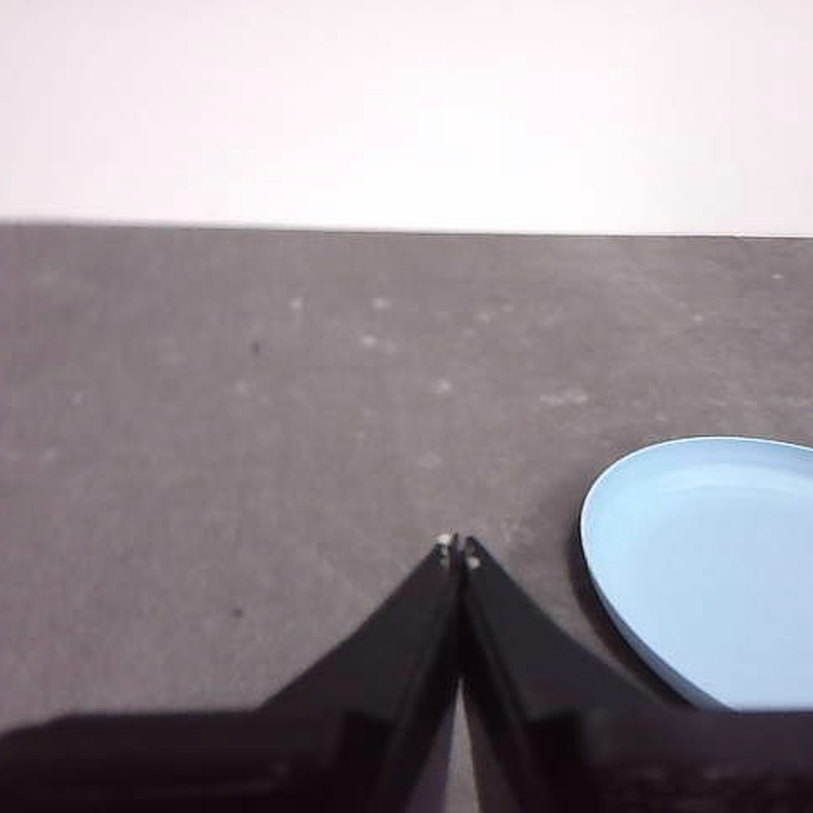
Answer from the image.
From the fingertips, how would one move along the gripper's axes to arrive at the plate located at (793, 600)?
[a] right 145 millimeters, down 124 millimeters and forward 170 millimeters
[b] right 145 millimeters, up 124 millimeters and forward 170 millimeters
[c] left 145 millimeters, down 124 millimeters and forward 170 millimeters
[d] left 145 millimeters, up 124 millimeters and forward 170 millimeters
a
